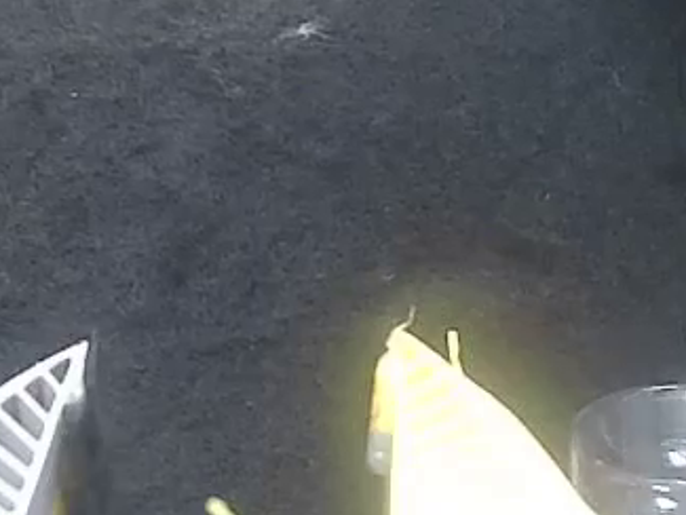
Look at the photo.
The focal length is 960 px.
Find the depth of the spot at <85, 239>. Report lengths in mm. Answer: around 222 millimeters
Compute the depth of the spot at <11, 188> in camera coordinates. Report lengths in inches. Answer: around 8.8 inches
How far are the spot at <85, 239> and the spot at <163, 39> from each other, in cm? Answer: around 7.2 centimeters
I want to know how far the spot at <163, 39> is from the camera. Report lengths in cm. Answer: around 26.4 centimeters
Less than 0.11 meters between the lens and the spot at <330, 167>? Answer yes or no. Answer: no
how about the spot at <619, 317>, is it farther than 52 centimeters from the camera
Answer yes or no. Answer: no
